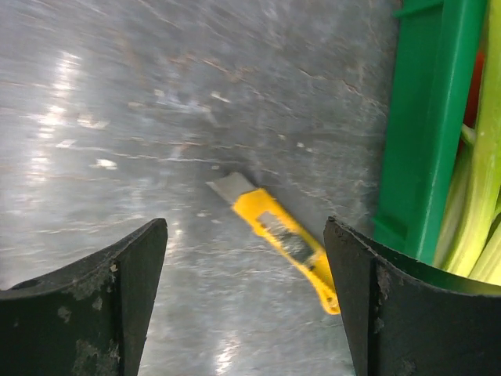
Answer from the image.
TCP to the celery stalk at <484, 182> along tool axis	0.7 cm
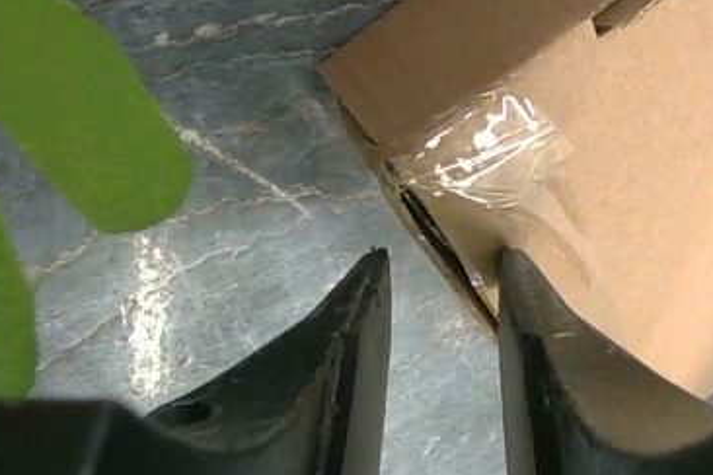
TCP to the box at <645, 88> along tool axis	2.0 cm
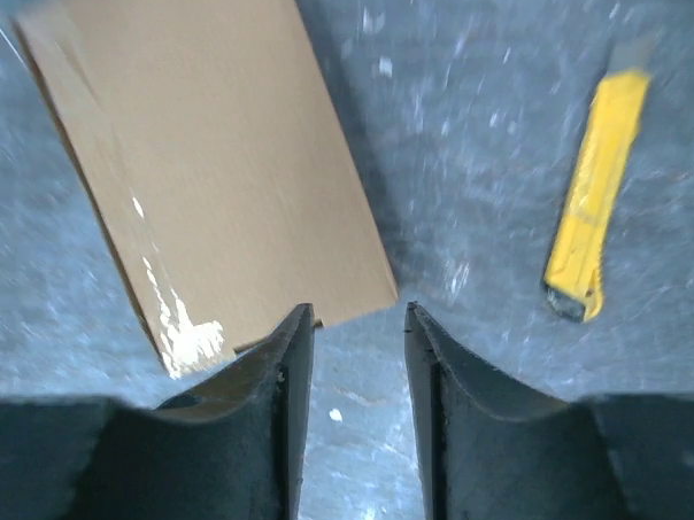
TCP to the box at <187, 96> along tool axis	12.1 cm
